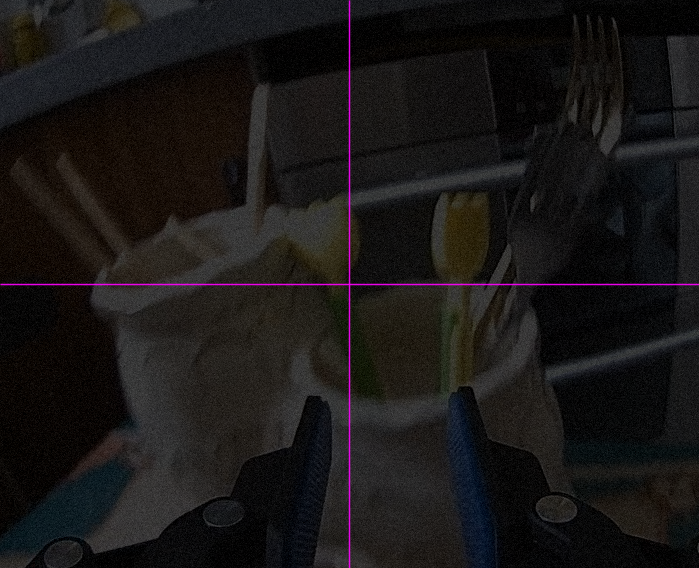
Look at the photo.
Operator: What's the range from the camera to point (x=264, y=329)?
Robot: 182 mm.
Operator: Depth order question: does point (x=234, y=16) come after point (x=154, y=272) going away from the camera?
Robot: Yes.
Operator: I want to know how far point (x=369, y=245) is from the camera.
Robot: 495 mm.
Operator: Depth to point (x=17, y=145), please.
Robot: 446 mm.
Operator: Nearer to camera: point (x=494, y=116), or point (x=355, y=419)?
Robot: Point (x=355, y=419).
